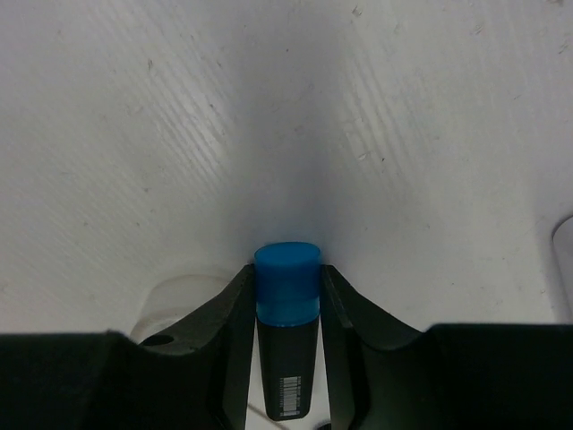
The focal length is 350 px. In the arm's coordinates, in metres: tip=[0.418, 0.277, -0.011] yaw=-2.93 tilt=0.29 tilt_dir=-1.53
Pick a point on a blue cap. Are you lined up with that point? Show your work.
Blue cap: at (287, 268)
Spot straight below the gripper: (286, 272)
Offset right in the image ≈ 0.000 m
Offset up in the image ≈ 0.014 m
Image right, in the arm's axes = (cos(yaw), sin(yaw)) = (cos(-2.93), sin(-2.93)) = (-0.978, -0.210)
Image up, in the arm's axes = (-sin(yaw), cos(yaw)) = (0.210, -0.978)
Move = offset right × image right + offset up × image up = 0.000 × (-0.978, -0.210) + 0.014 × (0.210, -0.978) = (0.003, -0.014) m
Target = tip + move = (0.418, 0.277) + (0.003, -0.014) = (0.421, 0.263) m
Length of the move = √(0.003² + (-0.014)²) = 0.014 m
Lined up (within 0.02 m)? 0.014 < 0.02, so yes
